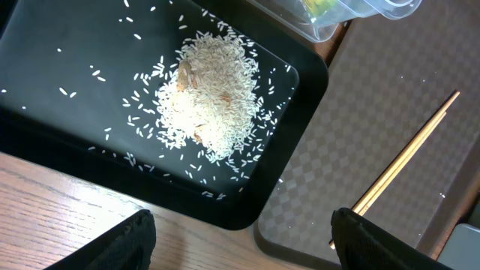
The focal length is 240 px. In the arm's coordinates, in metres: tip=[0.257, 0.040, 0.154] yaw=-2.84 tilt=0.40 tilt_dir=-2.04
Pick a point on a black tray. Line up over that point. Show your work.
Black tray: at (50, 131)
Where the gripper would land: (195, 141)
Offset right in the picture ≈ -0.127 m
Offset up in the picture ≈ 0.015 m
Picture right, in the arm's axes = (cos(yaw), sin(yaw)) = (cos(-2.84), sin(-2.84)) = (-0.955, -0.297)
Picture up, in the arm's axes = (-sin(yaw), cos(yaw)) = (0.297, -0.955)
Move = offset right × picture right + offset up × picture up = -0.127 × (-0.955, -0.297) + 0.015 × (0.297, -0.955) = (0.126, 0.023) m
New position = tip + move = (0.257, 0.040) + (0.126, 0.023) = (0.383, 0.063) m
Distance to move = √(0.126² + 0.023²) = 0.128 m
Lined up before the move (within 0.02 m)? 0.128 ≥ 0.02, so no
